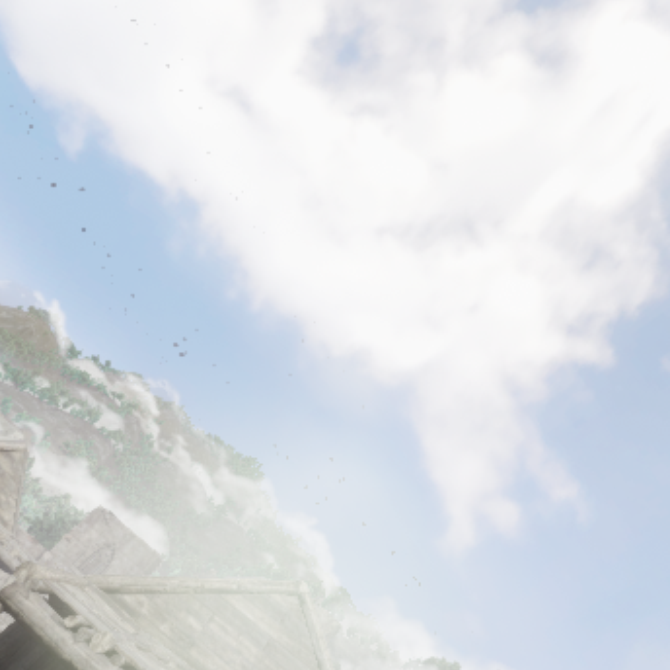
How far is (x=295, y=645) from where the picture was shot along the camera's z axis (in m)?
13.6

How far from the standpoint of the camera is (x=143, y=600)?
14256 mm

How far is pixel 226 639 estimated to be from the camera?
13.7 meters

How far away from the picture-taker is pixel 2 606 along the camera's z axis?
11.7 meters

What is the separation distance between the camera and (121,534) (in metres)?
43.4

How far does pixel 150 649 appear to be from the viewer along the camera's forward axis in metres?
12.4

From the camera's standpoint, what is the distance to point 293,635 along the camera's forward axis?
13781 mm

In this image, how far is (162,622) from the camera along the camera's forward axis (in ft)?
45.7
